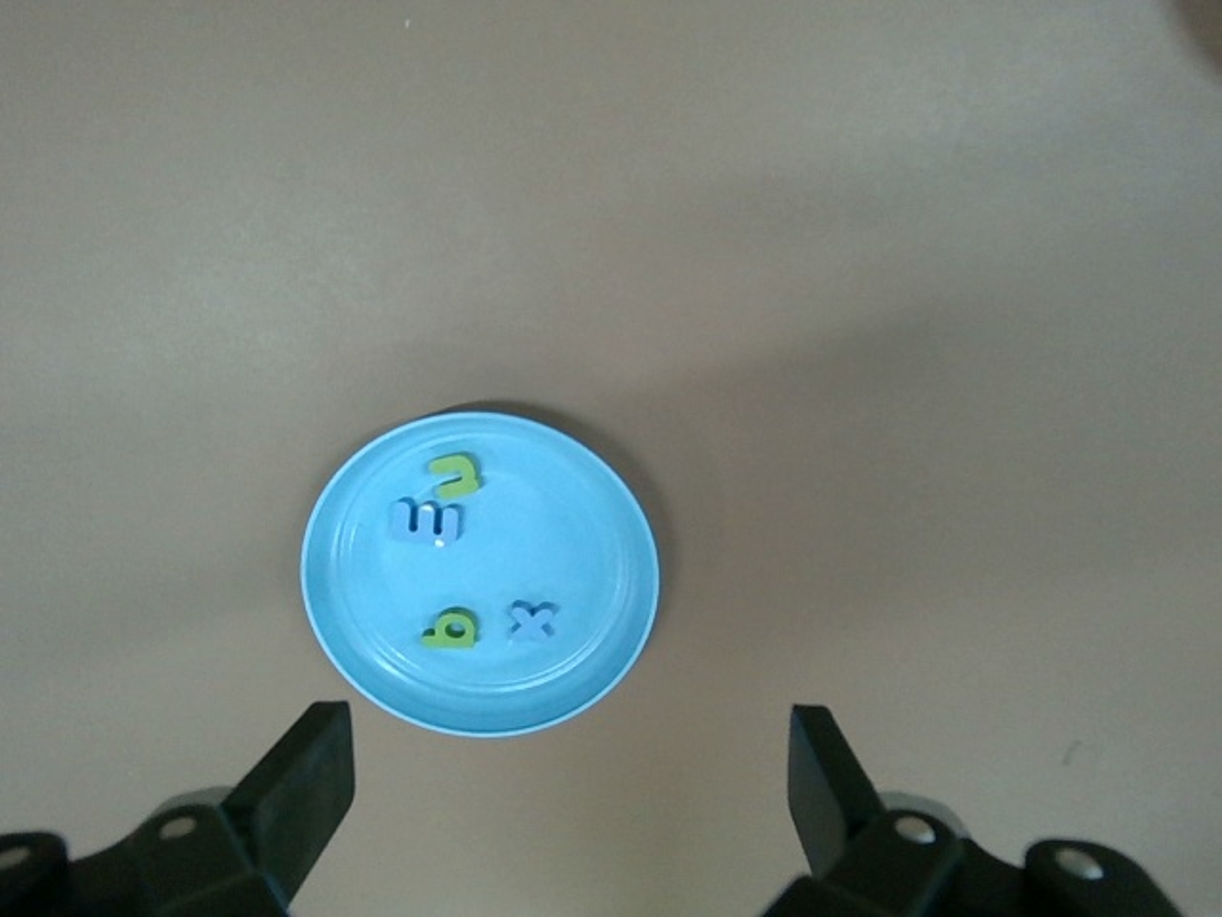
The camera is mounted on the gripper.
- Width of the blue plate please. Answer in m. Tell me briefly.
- Maybe 0.199 m.
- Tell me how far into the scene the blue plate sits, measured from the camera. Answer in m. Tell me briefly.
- Depth: 0.436 m.
